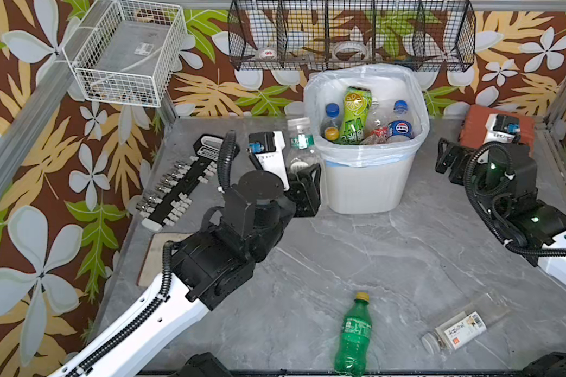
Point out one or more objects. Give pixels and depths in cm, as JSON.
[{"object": "clear tape roll", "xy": [345, 50], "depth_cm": 99.8}, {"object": "white wire basket", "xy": [125, 51], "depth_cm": 86.3}]
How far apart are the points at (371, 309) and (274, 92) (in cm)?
67.4
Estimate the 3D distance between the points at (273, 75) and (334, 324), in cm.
68.6
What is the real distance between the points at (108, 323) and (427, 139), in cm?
78.2
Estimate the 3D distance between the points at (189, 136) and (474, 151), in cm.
86.8
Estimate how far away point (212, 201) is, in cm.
104.1
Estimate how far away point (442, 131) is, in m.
1.207
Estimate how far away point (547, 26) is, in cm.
101.4
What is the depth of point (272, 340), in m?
0.831
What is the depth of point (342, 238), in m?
0.977
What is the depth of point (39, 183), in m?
0.720
